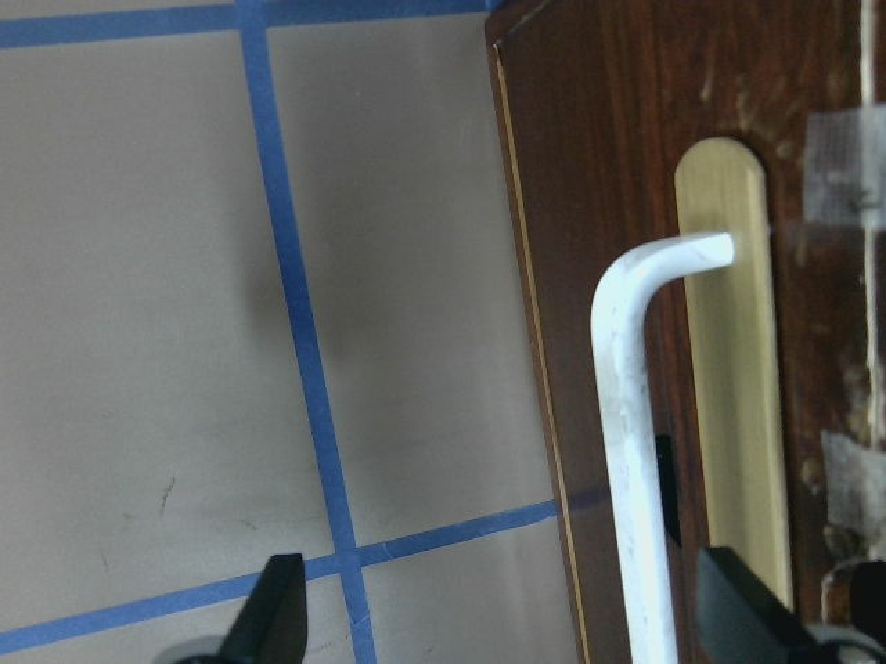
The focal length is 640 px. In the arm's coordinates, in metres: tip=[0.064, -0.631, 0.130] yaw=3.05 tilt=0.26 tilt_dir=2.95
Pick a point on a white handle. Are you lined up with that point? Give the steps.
White handle: pixel (631, 280)
Where the gripper would land: (396, 418)
Error right in the image ≈ 0.027 m
Error up in the image ≈ 0.071 m
Image right, in the arm's axes = (cos(yaw), sin(yaw)) = (cos(3.05), sin(3.05)) = (-0.996, 0.091)
Image up, in the arm's axes = (-sin(yaw), cos(yaw)) = (-0.091, -0.996)
Move = error right · image right + error up · image up = 0.027 · (-0.996, 0.091) + 0.071 · (-0.091, -0.996) = (-0.033, -0.068) m
Goal = tip + move = (0.064, -0.631) + (-0.033, -0.068) = (0.031, -0.699) m
Length of the move = √((-0.033)² + (-0.068)²) = 0.076 m
Lined up (within 0.02 m)? 0.076 ≥ 0.02, so no
